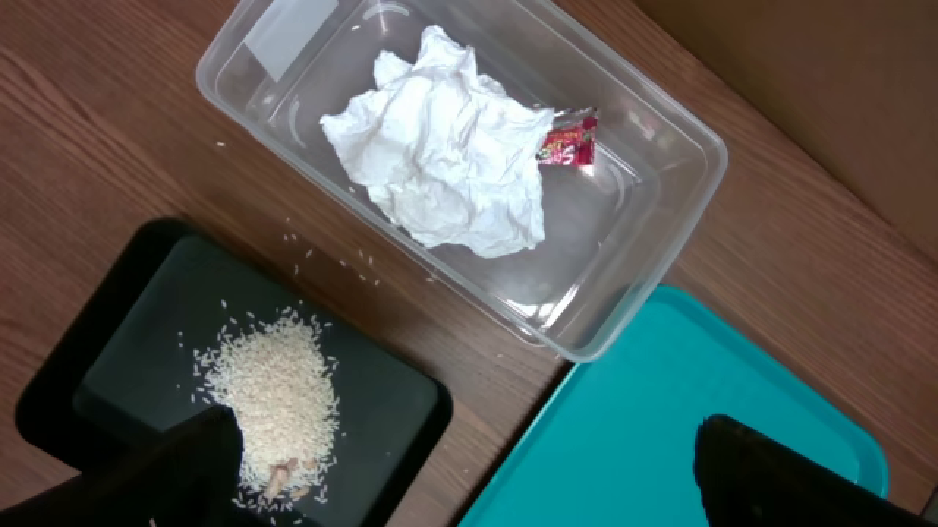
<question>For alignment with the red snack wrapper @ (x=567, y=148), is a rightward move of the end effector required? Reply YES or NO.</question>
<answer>YES.</answer>
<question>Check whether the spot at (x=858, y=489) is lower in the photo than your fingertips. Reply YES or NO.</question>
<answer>YES.</answer>
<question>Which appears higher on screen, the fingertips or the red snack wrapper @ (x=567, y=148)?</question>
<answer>The red snack wrapper @ (x=567, y=148).</answer>
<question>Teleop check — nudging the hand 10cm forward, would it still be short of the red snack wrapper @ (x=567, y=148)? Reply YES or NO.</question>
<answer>YES.</answer>
